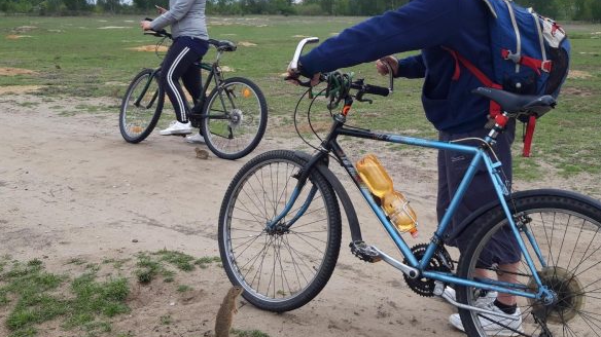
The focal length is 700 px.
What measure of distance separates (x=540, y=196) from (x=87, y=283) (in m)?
2.65

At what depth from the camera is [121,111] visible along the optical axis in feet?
27.9

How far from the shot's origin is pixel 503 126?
315 centimetres

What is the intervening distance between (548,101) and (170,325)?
2.21 metres

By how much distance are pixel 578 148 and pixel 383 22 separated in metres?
5.32

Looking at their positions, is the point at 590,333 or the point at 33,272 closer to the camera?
the point at 590,333

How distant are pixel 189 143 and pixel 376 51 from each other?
547 centimetres

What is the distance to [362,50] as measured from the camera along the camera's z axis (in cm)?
314

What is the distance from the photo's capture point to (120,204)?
5.93m

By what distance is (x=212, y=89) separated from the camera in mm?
8049

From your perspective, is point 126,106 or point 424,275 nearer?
point 424,275

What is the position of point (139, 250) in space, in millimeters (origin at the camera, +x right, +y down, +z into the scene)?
(-1086, 549, 4756)

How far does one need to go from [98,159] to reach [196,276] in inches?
141

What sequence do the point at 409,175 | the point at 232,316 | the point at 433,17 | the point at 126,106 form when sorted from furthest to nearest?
the point at 126,106, the point at 409,175, the point at 232,316, the point at 433,17

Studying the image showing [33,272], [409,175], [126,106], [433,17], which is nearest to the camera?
[433,17]

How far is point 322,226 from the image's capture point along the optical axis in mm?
4112

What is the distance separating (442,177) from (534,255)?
78 centimetres

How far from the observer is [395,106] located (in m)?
11.0

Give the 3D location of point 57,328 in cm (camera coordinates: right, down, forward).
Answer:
(-127, 83, 372)

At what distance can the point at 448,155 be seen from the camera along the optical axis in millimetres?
3534

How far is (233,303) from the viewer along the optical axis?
142 inches

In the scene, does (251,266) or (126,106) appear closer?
(251,266)

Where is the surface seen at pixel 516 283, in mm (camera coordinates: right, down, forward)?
(1002, 532, 3257)
